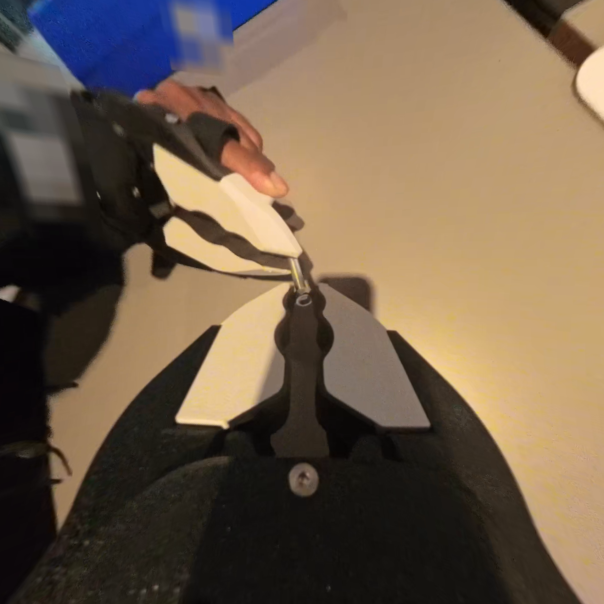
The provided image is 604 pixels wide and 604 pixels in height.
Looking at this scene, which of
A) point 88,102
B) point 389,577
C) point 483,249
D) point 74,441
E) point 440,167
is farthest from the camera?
point 74,441

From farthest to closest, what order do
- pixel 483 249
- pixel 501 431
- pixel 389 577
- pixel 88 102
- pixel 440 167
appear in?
1. pixel 440 167
2. pixel 483 249
3. pixel 501 431
4. pixel 88 102
5. pixel 389 577

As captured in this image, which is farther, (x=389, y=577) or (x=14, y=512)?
(x=14, y=512)

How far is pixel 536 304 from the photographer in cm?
17.4

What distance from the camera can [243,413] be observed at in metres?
0.064

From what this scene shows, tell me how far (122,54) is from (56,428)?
0.418 m

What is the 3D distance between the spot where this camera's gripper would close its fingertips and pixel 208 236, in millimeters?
67

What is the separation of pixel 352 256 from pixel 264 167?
0.338 ft

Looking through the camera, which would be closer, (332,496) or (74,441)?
(332,496)

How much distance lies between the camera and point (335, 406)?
0.068m

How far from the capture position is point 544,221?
182 mm

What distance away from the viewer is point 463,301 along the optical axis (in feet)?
0.613

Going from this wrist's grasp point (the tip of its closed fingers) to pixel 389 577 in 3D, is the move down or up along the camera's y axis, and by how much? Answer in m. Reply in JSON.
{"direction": "down", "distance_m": 0.052}

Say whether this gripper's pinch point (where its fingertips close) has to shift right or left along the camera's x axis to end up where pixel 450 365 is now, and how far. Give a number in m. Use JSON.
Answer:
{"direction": "right", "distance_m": 0.106}

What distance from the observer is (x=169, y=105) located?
0.508ft

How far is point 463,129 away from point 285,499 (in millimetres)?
280

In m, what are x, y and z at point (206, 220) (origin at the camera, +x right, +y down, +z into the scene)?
(-0.061, -0.052, 0.162)

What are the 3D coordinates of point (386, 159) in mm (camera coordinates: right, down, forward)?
(75, -127, 225)

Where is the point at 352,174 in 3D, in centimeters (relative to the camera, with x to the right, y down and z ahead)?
(4.6, -11.6, 23.1)

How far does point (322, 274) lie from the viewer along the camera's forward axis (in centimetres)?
22.1

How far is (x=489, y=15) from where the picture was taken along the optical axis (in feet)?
0.734

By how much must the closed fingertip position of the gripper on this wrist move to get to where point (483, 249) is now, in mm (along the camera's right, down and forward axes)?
(137, -28, 47)

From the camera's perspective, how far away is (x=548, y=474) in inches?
6.11

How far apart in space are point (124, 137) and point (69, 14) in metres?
0.254

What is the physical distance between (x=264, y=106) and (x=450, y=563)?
35.1cm

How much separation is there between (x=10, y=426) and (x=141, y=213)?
259 millimetres

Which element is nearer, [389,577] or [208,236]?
[389,577]
